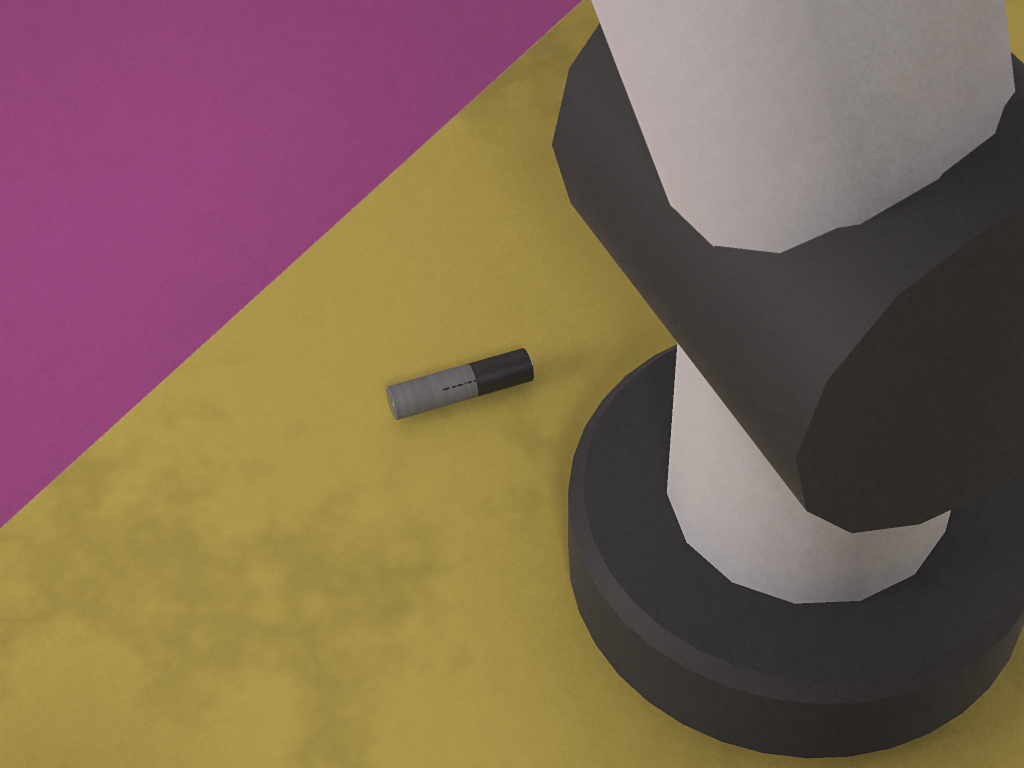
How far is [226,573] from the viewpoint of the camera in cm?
50.8

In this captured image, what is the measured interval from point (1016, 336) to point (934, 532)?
10.2cm

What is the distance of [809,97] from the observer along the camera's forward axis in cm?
31.4

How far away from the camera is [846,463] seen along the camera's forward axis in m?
0.370

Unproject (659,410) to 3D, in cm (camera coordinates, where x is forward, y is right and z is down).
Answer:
(49.7, 4.1, 0.7)

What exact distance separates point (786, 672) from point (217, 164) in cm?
138.0

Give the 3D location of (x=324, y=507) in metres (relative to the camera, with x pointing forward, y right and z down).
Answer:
(0.522, -0.054, 0.036)

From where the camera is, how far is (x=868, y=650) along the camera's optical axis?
0.446 m

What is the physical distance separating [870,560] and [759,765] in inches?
2.53

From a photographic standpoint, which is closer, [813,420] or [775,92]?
[775,92]

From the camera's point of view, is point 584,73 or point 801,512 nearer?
point 584,73

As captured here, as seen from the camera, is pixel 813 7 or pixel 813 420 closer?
pixel 813 7

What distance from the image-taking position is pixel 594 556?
1.534 feet

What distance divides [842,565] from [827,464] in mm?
84

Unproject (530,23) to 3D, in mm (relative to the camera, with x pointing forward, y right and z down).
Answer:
(1875, 19, -375)

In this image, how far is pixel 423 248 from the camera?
589 mm

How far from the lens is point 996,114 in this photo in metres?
0.347

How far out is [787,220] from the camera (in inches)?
13.61

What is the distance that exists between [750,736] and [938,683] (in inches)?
1.94

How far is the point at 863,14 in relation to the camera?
300 mm

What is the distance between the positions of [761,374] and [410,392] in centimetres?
19.1

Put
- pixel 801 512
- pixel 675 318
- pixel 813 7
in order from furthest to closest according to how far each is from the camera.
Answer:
1. pixel 801 512
2. pixel 675 318
3. pixel 813 7

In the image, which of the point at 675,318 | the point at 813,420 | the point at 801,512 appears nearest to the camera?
the point at 813,420
